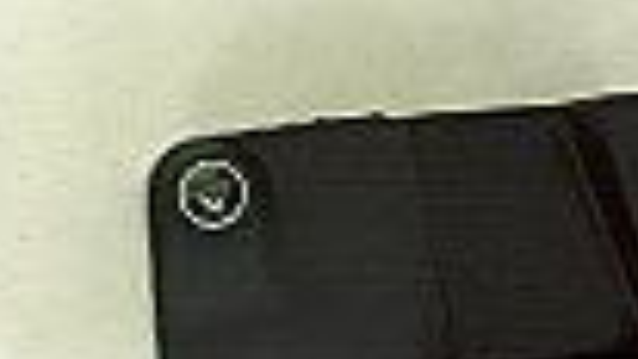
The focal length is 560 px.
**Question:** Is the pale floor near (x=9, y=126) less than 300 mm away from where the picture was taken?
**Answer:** no

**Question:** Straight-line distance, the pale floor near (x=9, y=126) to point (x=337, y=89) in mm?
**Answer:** ~417 mm

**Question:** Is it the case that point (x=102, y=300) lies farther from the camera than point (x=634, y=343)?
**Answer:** yes

